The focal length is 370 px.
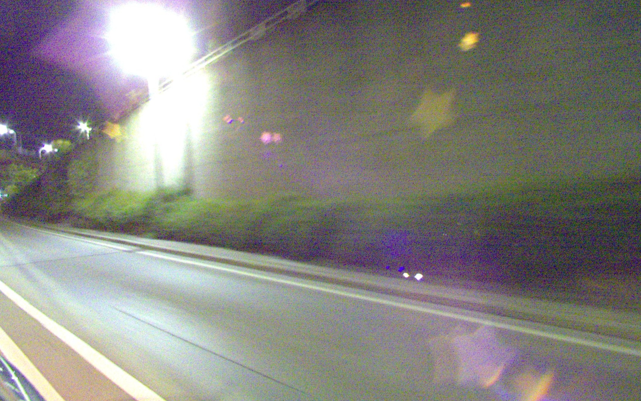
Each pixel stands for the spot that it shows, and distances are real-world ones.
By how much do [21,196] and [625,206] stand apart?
35342 millimetres

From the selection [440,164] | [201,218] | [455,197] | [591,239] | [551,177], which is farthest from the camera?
[201,218]

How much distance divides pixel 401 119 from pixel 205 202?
595 centimetres

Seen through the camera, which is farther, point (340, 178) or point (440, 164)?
point (340, 178)

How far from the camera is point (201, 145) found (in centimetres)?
1196

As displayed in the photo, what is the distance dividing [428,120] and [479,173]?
147cm

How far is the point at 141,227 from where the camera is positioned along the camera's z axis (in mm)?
13096

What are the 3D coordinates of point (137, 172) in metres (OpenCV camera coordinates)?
(-7.62, -1.11, 15.37)

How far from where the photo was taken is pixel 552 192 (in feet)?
16.1

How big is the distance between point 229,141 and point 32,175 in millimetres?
29036

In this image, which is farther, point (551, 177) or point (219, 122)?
point (219, 122)

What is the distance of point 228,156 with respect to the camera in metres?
11.0

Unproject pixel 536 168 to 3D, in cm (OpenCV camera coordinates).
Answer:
(299, -43, 525)

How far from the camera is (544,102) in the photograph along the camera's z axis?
5.76m

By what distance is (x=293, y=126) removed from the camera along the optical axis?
916 cm

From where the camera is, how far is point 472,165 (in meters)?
6.49

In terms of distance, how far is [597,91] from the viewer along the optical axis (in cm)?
533

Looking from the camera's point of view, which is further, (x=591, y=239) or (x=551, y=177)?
(x=551, y=177)

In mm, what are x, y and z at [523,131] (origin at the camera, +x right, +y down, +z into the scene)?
(3230, -1074, 6022)

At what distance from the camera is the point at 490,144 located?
6267 mm

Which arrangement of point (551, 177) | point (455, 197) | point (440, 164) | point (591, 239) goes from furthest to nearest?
point (440, 164) > point (455, 197) > point (551, 177) > point (591, 239)

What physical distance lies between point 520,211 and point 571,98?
1935 mm

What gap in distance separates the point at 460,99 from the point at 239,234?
18.6 ft
